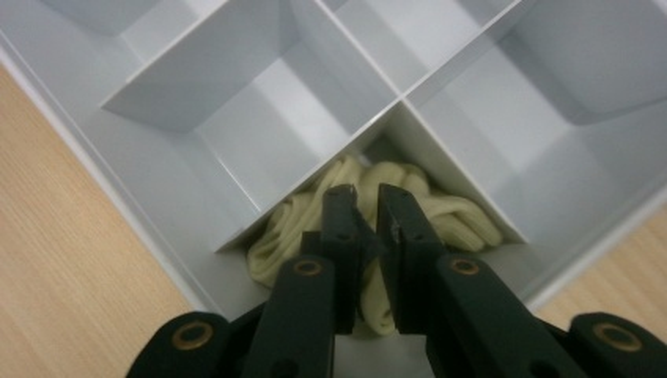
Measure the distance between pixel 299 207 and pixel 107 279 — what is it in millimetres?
128

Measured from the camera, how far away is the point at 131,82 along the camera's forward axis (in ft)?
0.354

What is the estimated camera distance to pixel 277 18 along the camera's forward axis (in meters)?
0.137

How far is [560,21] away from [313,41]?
0.338 feet

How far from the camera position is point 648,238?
157 millimetres

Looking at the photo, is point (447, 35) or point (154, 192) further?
point (447, 35)

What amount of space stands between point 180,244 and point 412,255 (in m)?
0.065

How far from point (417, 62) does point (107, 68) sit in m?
0.137

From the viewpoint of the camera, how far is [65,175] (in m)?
0.172

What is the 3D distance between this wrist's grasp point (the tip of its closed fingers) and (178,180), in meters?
0.066

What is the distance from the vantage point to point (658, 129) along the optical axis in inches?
4.29

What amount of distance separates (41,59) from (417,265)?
127 mm

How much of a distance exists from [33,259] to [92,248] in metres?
0.031

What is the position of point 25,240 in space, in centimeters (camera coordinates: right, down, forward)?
(-15.5, 2.6, 17.2)

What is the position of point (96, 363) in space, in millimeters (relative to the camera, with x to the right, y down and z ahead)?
(-117, 86, 168)

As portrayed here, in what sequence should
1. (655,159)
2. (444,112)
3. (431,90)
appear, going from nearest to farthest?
(655,159)
(431,90)
(444,112)

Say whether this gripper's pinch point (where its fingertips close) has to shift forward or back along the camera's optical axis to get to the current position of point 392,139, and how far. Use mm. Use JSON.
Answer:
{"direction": "forward", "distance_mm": 38}

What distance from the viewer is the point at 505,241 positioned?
0.331 feet

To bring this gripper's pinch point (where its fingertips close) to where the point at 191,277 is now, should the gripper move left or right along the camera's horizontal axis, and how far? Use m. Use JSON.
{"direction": "left", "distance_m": 0.046}

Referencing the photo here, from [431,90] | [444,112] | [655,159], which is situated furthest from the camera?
[444,112]

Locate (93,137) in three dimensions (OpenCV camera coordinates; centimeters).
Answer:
(-6.8, -1.4, 9.6)

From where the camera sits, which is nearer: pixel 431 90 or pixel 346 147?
pixel 346 147

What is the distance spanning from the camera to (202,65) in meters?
0.127

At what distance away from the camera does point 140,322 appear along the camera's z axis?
6.61 inches

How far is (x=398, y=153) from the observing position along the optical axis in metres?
0.156

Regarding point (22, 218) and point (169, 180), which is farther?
point (22, 218)

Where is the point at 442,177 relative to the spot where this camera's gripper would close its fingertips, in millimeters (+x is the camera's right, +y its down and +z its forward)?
(27, -10, 1)
